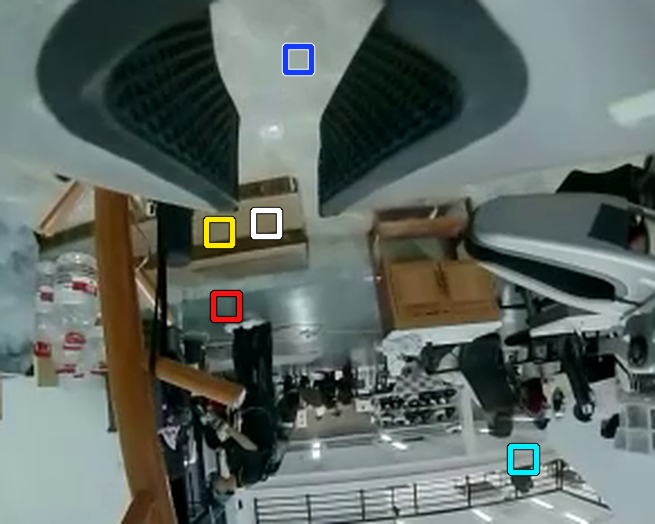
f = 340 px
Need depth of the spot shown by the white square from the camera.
1.81 meters.
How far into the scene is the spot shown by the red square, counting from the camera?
2.40 meters.
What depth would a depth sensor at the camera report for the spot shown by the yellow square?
1.80 meters.
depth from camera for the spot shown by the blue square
1.12 meters.
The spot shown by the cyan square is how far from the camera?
5.37 meters.
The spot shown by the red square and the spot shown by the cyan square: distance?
6.34 meters.
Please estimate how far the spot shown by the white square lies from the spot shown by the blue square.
0.87 meters.
